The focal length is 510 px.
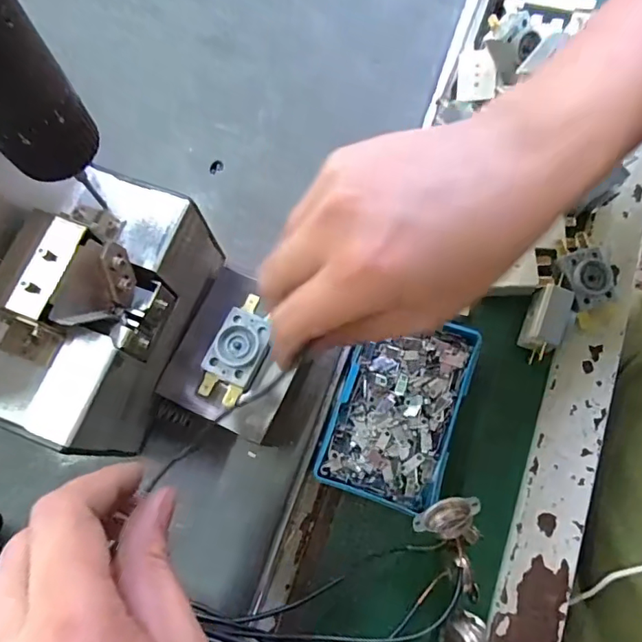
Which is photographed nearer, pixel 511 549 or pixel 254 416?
pixel 254 416

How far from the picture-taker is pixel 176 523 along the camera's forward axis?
10.94 inches

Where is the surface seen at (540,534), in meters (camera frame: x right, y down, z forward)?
(0.129, 0.125, 0.298)

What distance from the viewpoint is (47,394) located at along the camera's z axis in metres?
0.221

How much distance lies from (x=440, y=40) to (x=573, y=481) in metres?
0.303

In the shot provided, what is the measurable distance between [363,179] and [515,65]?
0.227m

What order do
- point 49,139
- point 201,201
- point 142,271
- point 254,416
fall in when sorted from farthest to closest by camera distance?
point 201,201
point 254,416
point 142,271
point 49,139

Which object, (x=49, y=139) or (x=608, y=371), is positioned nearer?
(x=49, y=139)

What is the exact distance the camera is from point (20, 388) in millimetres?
221

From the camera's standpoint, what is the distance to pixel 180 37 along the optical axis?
36.7 centimetres

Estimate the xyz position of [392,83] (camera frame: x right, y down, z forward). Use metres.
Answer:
(0.048, -0.162, 0.346)

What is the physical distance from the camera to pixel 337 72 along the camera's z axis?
0.352 metres

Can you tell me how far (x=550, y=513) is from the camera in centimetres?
30.2

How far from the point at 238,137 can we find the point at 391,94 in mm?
108

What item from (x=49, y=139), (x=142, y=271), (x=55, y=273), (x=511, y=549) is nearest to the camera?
(x=49, y=139)

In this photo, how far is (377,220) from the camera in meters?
0.180

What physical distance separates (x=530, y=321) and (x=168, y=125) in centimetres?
27.3

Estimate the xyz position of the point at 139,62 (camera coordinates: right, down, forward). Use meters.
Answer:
(-0.128, -0.183, 0.360)

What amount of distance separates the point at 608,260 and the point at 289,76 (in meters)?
0.252

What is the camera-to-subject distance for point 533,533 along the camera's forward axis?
29.9cm

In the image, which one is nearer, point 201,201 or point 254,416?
point 254,416

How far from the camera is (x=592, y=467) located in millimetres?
309

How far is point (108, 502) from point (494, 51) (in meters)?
0.354
